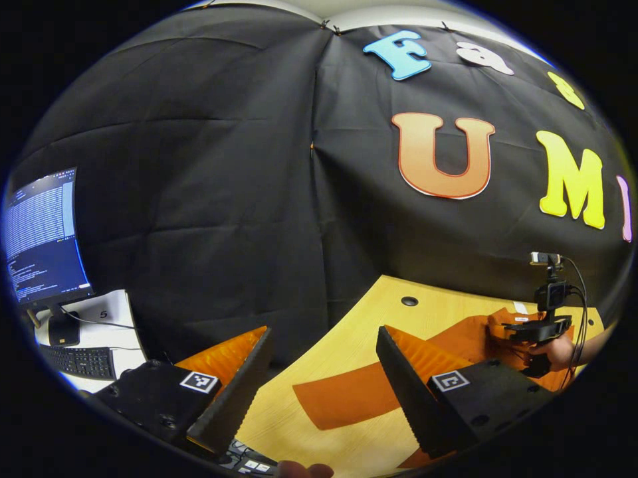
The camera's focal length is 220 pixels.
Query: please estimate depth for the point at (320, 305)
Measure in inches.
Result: 32.0 in
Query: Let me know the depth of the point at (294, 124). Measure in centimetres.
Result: 62.3 cm
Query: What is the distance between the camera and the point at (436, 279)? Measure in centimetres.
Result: 66.0 cm
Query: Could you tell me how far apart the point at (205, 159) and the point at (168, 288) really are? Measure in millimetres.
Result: 454 mm
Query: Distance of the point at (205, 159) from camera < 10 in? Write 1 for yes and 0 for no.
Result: 0
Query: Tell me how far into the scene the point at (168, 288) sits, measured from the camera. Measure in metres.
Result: 0.522 m
